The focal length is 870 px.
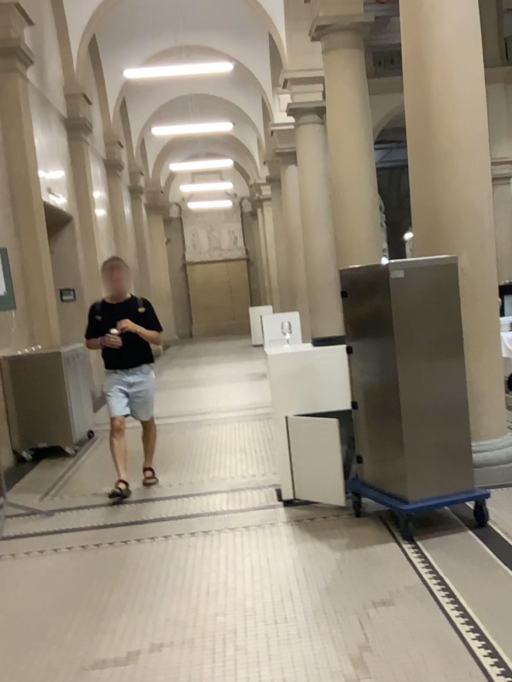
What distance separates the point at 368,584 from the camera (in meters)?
3.99

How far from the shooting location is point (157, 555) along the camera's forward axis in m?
4.79

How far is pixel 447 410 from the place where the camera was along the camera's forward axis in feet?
15.3

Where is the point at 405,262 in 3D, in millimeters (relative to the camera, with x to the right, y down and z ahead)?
(804, -421, 4665)

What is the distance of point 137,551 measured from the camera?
4.91 m

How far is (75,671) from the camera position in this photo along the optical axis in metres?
3.36

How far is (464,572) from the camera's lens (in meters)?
4.00

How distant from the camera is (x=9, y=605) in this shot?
165 inches

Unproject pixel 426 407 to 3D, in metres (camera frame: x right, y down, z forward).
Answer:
(0.93, 0.36, 4.68)

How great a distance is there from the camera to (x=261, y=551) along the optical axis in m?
4.68

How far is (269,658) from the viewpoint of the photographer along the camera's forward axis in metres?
3.28
